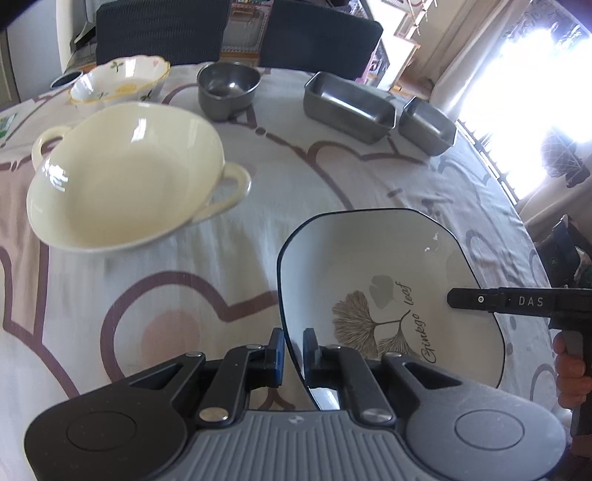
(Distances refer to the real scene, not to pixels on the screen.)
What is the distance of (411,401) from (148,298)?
0.193m

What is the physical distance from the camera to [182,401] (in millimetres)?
69

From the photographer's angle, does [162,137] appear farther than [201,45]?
No

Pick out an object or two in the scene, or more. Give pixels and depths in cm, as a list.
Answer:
- ginkgo-leaf plate (389, 266): 21.5 cm
- floral bowl (120, 80): 28.0 cm
- cream two-handled bowl (122, 178): 23.0 cm
- round steel bowl (228, 89): 32.5 cm

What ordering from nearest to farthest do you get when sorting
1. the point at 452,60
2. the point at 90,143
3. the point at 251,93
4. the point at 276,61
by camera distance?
the point at 90,143 → the point at 251,93 → the point at 276,61 → the point at 452,60

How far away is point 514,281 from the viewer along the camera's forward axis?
13.27 inches

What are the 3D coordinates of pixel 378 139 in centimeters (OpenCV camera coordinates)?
(12.0, -18.8, 35.4)

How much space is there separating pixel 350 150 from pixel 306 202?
5.11 inches

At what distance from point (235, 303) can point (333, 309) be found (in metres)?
0.076

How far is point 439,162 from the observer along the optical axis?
1.344 ft

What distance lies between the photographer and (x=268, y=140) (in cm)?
30.7

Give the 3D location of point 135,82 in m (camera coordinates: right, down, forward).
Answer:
(-0.240, -0.282, 0.291)

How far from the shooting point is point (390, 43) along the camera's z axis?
1.507 meters

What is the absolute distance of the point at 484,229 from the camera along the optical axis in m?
0.366

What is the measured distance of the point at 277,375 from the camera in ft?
0.317

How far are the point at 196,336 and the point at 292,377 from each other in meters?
0.078

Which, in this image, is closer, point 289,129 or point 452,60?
point 289,129

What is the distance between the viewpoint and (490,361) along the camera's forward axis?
17.0 cm
